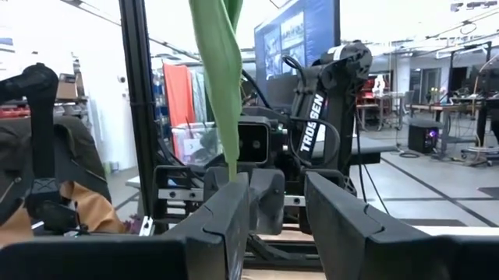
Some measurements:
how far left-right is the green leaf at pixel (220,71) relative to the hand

Left: 0.9 inches

